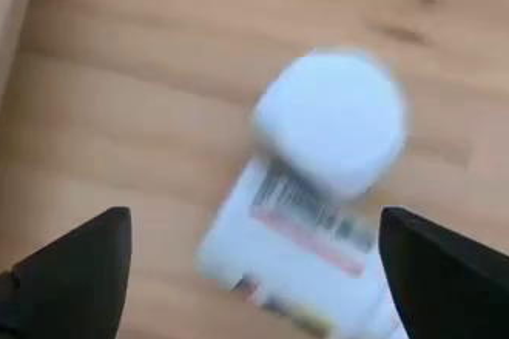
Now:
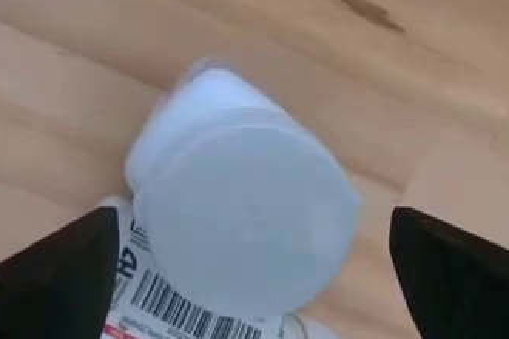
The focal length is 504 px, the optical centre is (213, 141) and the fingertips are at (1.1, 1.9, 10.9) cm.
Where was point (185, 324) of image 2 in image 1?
[316, 218]
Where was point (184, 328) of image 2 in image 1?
[318, 221]
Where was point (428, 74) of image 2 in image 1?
[460, 70]
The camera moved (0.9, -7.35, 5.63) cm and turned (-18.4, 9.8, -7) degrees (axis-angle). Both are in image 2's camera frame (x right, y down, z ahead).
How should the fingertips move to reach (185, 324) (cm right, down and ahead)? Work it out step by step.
Same point in image 1: (316, 218)
Lens distortion: small
With the camera's turn undone = (316, 218) rotated by (18.4, -9.8, 7) degrees = (228, 61)
Shift in y = 61 − 324 = -263 px
Pixels from centre = 61 − 141 = -80 px
Depth = (focal length × move down − pixels from centre × move ahead) / shift = (504 × (-7.35) − (-80) × 5.63) / (-263) = (-3704.4 − (-450.4)) / (-263) = -3254 / (-263) = 12.4 cm
Right of the camera = (x − centre x) × depth / focal length = (185 − 213) × 12.4 / 504 = -0.7 cm
Down from the camera = (y − centre y) × depth / focal length = (324 − 141) × 12.4 / 504 = 4.5 cm
Offset = (right, down, depth) − fingertips = (-0.7, 4.5, 12.4) − (1.1, 1.9, 10.9) = (-1.8, 2.6, 1.5) cm
If I closed now, would that point be between the fingertips? no
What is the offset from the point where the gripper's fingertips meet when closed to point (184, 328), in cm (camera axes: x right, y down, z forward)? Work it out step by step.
Same point in image 1: (318, 221)
Lens distortion: small
With the camera's turn undone = (318, 221) rotated by (18.4, -9.8, 7) degrees = (229, 65)
Shift in y = 65 − 328 = -263 px
Pixels from centre = 65 − 141 = -76 px
Depth = (focal length × move down − pixels from centre × move ahead) / shift = (504 × (-7.35) − (-76) × 5.63) / (-263) = (-3704.4 − (-427.88)) / (-263) = -3276.52 / (-263) = 12.5 cm
Right of the camera = (x − centre x) × depth / focal length = (184 − 213) × 12.5 / 504 = -0.7 cm
Down from the camera = (y − centre y) × depth / focal length = (328 − 141) × 12.5 / 504 = 4.6 cm
Offset = (right, down, depth) − fingertips = (-0.7, 4.6, 12.5) − (1.1, 1.9, 10.9) = (-1.8, 2.7, 1.6) cm
If I closed now, would that point be between the fingertips? no
